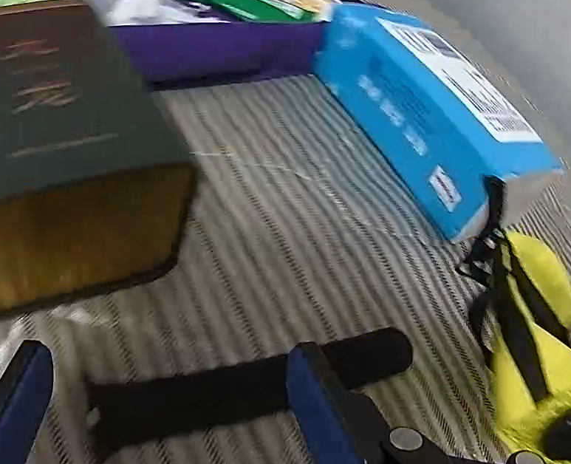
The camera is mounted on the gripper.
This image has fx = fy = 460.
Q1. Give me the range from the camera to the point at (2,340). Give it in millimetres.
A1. 132 millimetres

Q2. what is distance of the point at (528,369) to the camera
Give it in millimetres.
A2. 119 millimetres

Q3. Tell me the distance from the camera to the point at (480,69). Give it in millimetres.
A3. 475 millimetres

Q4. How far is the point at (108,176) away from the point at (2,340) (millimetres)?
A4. 75 millimetres

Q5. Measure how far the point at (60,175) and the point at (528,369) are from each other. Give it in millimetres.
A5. 145 millimetres

